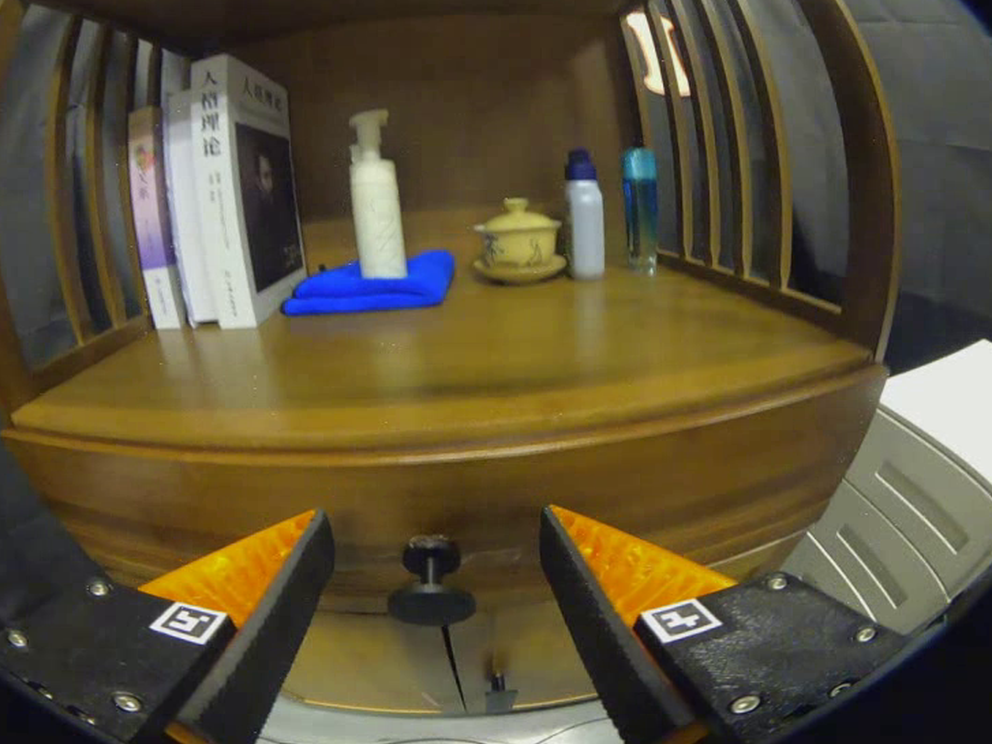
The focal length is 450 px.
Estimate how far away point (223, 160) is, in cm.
30.4
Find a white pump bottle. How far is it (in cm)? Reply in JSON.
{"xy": [377, 202], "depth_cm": 38.1}
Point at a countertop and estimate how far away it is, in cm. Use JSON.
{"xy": [435, 363], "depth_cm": 24.5}
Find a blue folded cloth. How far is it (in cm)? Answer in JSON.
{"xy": [371, 285], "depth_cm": 36.4}
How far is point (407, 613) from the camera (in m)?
0.131
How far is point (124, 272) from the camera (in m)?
0.334
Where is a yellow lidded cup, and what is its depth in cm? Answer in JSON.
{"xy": [519, 240], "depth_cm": 38.1}
